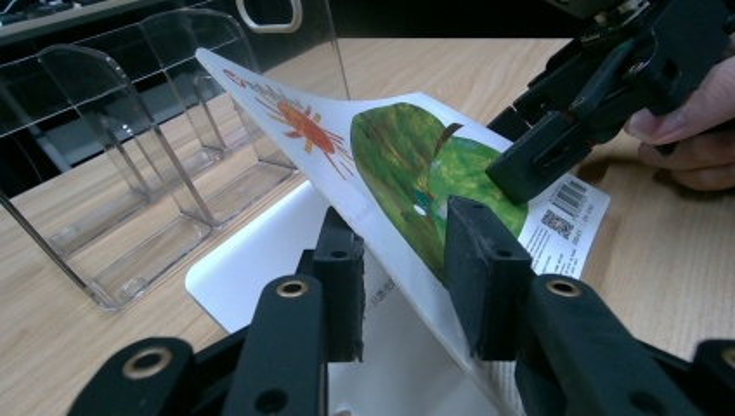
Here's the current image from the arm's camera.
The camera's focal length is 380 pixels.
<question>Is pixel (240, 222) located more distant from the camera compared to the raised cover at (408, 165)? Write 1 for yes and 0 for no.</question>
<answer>1</answer>
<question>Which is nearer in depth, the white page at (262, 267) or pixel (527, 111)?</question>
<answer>the white page at (262, 267)</answer>
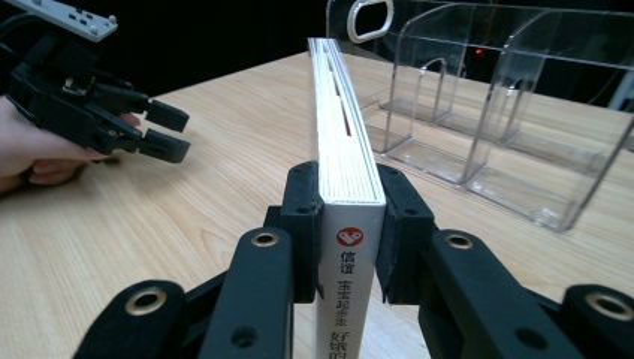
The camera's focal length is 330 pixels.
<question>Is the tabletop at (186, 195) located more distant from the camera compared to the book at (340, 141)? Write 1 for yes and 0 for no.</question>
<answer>1</answer>
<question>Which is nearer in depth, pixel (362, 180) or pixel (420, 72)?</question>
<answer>pixel (362, 180)</answer>
